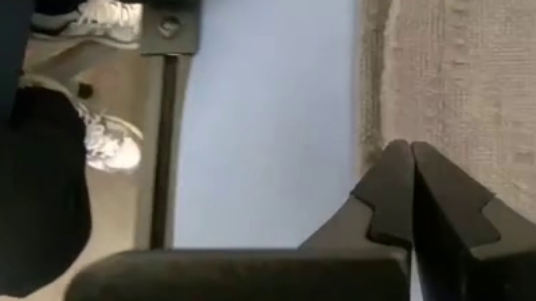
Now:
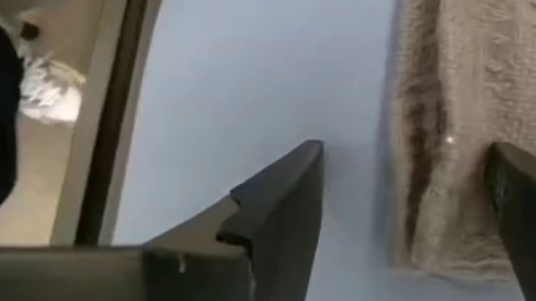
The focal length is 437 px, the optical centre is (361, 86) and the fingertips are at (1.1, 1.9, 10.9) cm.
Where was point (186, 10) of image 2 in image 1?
[206, 101]
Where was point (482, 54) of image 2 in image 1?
[420, 105]
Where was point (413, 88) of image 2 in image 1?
[370, 136]
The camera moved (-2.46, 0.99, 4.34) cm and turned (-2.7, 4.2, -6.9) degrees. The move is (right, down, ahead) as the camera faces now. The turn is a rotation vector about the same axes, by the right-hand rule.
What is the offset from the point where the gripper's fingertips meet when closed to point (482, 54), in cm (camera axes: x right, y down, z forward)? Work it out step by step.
In image 1: (420, 105)
Lens distortion: small
With the camera's turn undone = (420, 105) rotated by (2.7, -4.2, 6.9) degrees = (386, 89)
Disparity in x = 386 - 482 = -96 px
Pixels from centre = 386 - 361 = 25 px
Depth = (focal length * move right - pixels from centre * move ahead) / disparity = (437 * (-2.46) - 25 * 4.34) / (-96) = (-1075.02 - 108.5) / (-96) = -1183.52 / (-96) = 12.3 cm
Right of the camera = (x - centre x) * depth / focal length = (482 - 361) * 12.3 / 437 = 3.4 cm
Down from the camera = (y - centre y) * depth / focal length = (54 - 86) * 12.3 / 437 = -0.9 cm
From the fingertips = (right, down, depth) - fingertips = (3.4, -0.9, 12.3) - (1.1, 1.9, 10.9) = (2.3, -2.8, 1.4) cm
Between the fingers? no
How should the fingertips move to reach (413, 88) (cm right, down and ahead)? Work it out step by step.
In image 1: (370, 136)
Lens distortion: small
With the camera's turn undone = (370, 136) rotated by (2.7, -4.2, 6.9) degrees = (333, 114)
Disparity in x = 333 - 413 = -80 px
Pixels from centre = 333 - 361 = -28 px
Depth = (focal length * move right - pixels from centre * move ahead) / disparity = (437 * (-2.46) - (-28) * 4.34) / (-80) = (-1075.02 - (-121.52)) / (-80) = -953.5 / (-80) = 11.9 cm
Right of the camera = (x - centre x) * depth / focal length = (413 - 361) * 11.9 / 437 = 1.4 cm
Down from the camera = (y - centre y) * depth / focal length = (88 - 86) * 11.9 / 437 = 0.1 cm
From the fingertips = (right, down, depth) - fingertips = (1.4, 0.1, 11.9) - (1.1, 1.9, 10.9) = (0.3, -1.8, 1.0) cm
Between the fingers? no
